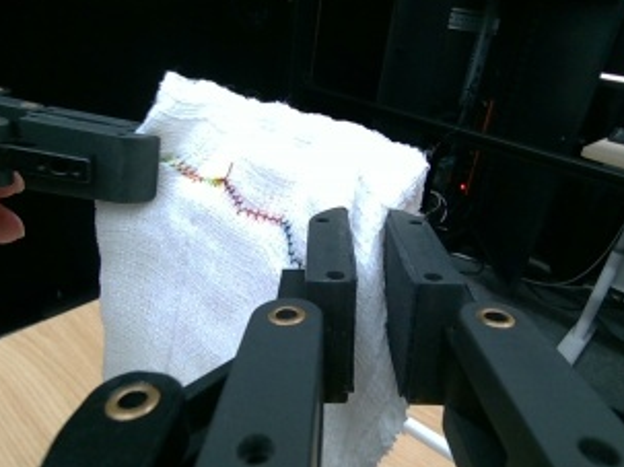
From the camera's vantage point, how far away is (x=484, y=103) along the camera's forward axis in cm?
191.1

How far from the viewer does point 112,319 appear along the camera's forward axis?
180 millimetres

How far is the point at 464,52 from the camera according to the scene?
1.843 meters

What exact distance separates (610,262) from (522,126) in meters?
0.600

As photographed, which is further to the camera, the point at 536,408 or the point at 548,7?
the point at 548,7

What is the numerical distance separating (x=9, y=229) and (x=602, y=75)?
1550 mm

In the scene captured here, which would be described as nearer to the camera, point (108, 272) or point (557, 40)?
point (108, 272)

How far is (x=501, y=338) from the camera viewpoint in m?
0.064

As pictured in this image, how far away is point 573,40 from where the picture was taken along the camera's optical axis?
1403 millimetres

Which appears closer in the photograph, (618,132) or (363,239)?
(363,239)

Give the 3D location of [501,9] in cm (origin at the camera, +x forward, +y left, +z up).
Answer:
(176.4, -76.7, 90.8)

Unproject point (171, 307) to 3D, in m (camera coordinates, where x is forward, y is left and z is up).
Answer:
(0.164, 0.050, -0.027)

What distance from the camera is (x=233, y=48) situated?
4.575 ft

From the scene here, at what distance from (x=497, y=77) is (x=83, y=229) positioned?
5.479 feet

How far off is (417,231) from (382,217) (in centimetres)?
1.5

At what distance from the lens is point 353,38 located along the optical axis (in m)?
1.447

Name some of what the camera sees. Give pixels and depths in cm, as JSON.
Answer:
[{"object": "cloth", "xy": [233, 254], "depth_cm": 14.8}]

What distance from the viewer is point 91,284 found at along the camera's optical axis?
1436 millimetres
